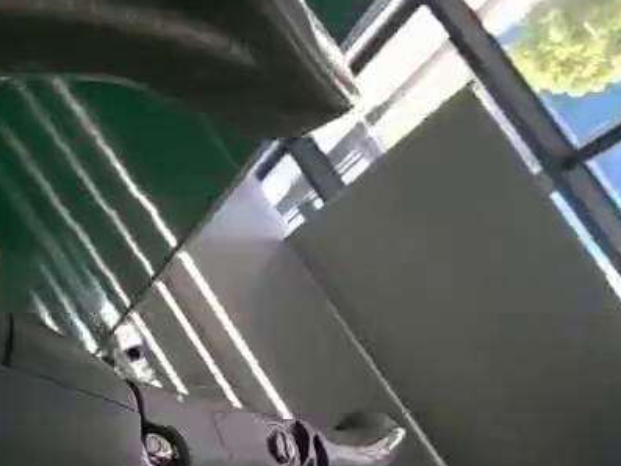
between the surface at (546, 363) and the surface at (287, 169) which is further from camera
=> the surface at (287, 169)
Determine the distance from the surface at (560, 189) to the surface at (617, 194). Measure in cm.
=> 22 cm
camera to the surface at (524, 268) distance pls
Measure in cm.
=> 298 cm
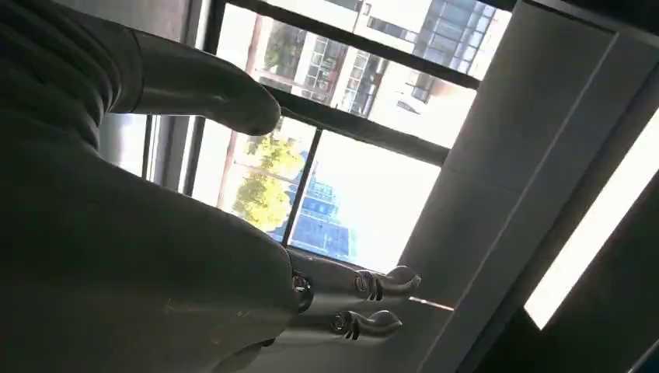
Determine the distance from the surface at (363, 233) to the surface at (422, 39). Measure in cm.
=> 171 cm
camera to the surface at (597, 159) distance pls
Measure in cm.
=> 255 cm
